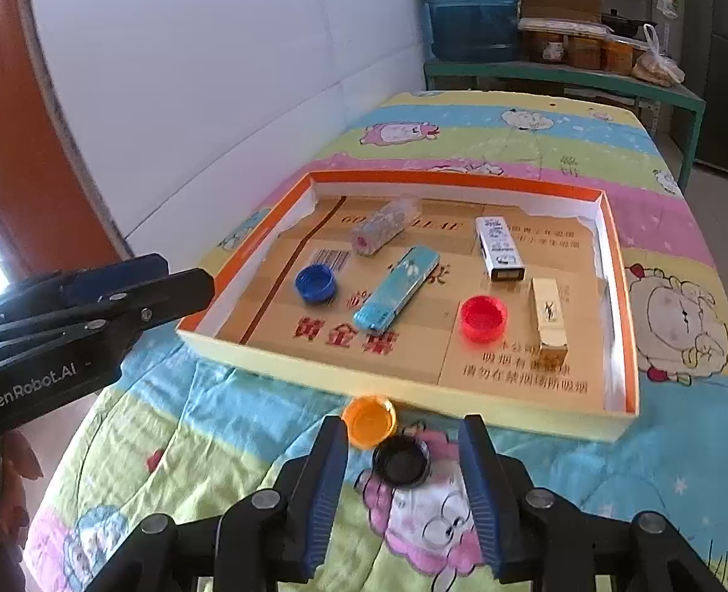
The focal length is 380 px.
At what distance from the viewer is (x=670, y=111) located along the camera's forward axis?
1.525 m

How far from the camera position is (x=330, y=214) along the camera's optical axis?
1.256 ft

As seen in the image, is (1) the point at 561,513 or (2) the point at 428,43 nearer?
(1) the point at 561,513

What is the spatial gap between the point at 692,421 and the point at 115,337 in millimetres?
294

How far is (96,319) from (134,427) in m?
0.181

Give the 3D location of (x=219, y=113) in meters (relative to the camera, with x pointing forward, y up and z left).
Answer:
(0.369, 0.204, 0.165)

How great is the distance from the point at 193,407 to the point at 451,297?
0.661ft

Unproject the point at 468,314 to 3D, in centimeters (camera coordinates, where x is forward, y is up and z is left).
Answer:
(24.4, -1.2, -6.9)

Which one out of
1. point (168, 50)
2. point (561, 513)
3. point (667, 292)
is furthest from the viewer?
point (168, 50)

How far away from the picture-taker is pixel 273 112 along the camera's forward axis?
0.450m

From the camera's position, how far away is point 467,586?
0.136 m

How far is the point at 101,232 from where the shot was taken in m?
0.273

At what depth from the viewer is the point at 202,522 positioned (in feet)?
0.234

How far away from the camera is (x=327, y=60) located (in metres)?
0.530

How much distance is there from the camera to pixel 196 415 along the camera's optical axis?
0.785 ft

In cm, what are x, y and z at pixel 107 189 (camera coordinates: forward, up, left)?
(26.9, 9.7, 22.7)

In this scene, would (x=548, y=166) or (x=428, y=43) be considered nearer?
(x=548, y=166)

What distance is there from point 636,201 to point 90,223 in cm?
53.0

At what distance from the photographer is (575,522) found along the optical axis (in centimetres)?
6.0

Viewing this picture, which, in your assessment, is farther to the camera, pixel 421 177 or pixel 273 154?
pixel 273 154

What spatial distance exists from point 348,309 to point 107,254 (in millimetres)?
224

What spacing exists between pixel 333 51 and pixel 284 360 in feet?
1.802

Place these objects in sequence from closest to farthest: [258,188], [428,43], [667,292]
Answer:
1. [667,292]
2. [258,188]
3. [428,43]
